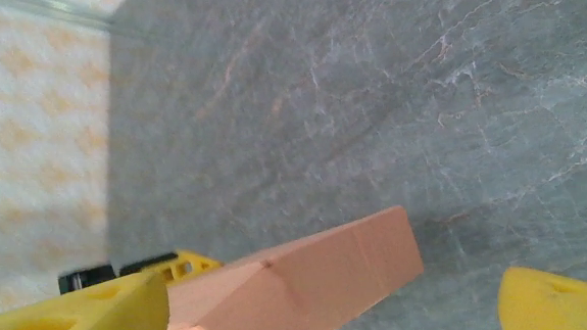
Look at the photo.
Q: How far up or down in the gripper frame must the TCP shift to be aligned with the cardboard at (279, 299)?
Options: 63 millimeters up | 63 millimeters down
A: 63 millimeters down
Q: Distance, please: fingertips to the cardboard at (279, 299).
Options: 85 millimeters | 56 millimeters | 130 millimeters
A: 85 millimeters
